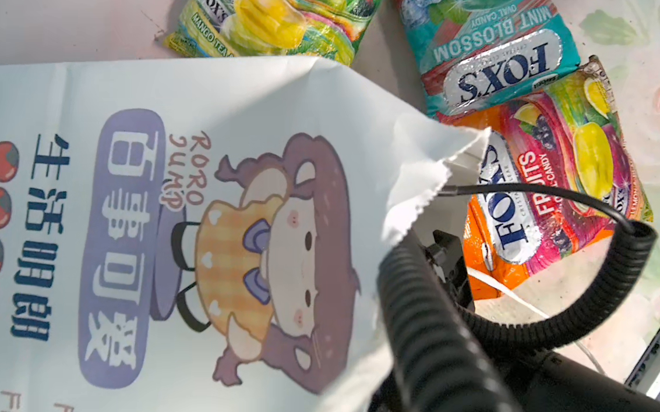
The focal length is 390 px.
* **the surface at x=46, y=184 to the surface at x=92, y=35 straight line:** 18.8 centimetres
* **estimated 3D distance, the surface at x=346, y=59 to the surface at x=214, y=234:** 18.2 centimetres
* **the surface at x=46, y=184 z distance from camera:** 14.8 centimetres
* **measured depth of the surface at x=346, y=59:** 27.2 centimetres
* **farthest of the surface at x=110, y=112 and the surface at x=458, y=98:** The surface at x=458, y=98
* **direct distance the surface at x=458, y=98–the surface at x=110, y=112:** 22.3 centimetres
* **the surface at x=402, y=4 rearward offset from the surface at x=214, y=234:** 15.1 centimetres
